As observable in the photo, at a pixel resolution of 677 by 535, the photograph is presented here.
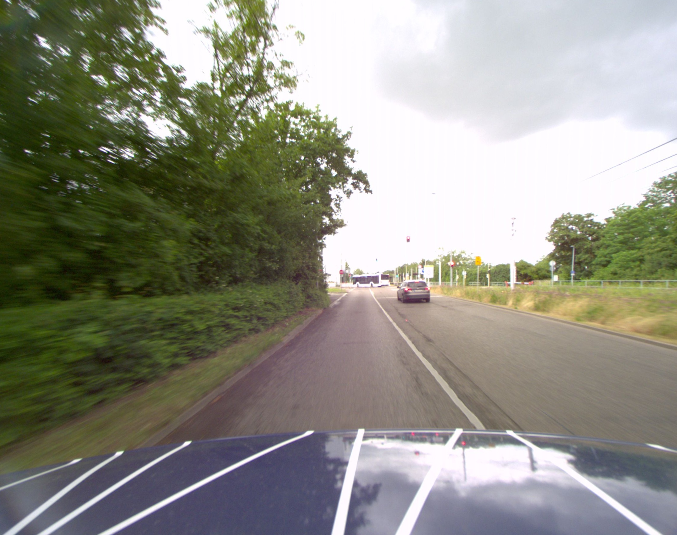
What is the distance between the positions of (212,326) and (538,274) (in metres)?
69.3

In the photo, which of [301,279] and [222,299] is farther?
[301,279]

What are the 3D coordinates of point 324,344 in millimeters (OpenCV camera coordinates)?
(-332, 2094, 7774)

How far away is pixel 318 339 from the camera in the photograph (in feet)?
27.7

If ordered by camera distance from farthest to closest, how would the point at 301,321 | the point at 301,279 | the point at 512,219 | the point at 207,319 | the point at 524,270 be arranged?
the point at 524,270 > the point at 512,219 > the point at 301,279 > the point at 301,321 > the point at 207,319

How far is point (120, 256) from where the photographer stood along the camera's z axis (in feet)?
15.2

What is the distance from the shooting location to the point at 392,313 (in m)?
13.8

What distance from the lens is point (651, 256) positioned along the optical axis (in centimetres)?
2816

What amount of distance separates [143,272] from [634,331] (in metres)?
10.1

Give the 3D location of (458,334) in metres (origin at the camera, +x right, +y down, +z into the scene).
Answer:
(3.57, 1.97, 8.17)

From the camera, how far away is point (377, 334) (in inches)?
346

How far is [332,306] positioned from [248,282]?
960cm

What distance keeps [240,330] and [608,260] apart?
148 ft

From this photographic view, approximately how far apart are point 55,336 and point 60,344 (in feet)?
0.59

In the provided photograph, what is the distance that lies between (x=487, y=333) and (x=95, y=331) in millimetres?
8606

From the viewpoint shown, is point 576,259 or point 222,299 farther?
point 576,259

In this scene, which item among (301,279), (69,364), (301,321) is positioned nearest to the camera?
(69,364)

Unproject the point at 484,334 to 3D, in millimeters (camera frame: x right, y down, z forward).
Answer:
(4265, 1925, 7939)

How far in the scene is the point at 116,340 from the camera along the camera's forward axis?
11.9 feet

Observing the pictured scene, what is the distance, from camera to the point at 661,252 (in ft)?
96.3

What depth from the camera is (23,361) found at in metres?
2.72

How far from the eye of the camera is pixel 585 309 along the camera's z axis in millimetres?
8411

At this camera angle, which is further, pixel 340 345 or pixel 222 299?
pixel 340 345
